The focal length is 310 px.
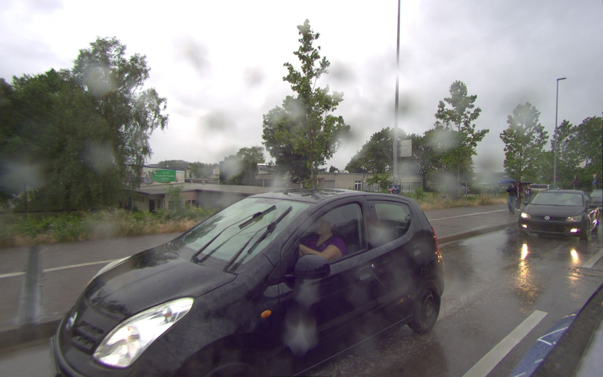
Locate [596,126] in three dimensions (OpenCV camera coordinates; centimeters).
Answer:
(5193, -972, 5412)

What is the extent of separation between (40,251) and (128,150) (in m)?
30.2

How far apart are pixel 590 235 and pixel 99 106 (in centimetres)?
3411

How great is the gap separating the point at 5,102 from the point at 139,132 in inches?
394

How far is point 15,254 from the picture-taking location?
5.39 m

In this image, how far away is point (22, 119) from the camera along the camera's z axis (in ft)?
91.4

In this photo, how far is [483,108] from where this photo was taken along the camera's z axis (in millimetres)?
20511

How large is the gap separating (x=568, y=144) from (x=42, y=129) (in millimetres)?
54887

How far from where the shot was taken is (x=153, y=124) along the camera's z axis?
32.7 metres

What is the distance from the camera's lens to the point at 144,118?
29.6 meters

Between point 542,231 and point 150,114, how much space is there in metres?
33.5

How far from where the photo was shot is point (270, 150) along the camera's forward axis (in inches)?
1708

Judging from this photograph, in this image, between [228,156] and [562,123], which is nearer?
[562,123]

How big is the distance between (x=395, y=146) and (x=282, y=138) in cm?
573

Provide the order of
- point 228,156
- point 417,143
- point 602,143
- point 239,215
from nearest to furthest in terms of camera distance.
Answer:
point 239,215
point 602,143
point 228,156
point 417,143

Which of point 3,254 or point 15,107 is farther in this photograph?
point 15,107

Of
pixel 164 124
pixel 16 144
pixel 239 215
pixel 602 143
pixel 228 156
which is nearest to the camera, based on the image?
pixel 239 215

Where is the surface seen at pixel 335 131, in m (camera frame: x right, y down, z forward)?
(1.44, -1.94, 11.72)

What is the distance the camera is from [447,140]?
22059 millimetres

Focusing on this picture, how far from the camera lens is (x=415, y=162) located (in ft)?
254

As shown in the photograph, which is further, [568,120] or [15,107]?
[568,120]

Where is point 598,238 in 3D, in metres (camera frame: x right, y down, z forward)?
(8.39, 1.45, 8.70)

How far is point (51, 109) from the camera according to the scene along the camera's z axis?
1169 inches
